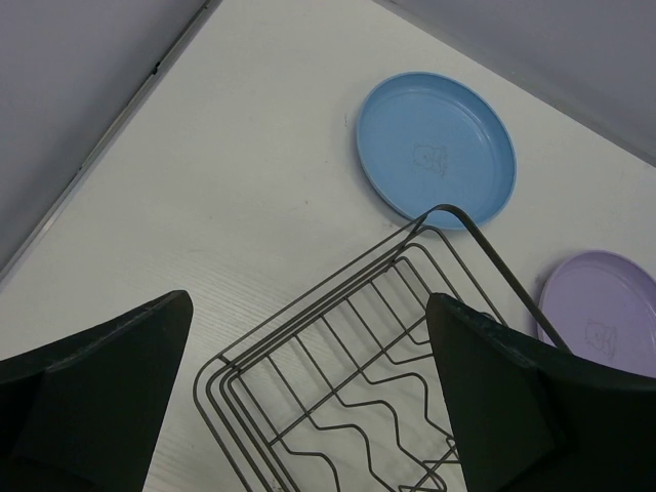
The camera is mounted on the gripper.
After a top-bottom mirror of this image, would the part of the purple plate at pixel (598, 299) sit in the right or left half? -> right
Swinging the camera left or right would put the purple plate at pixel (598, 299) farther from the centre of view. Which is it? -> left
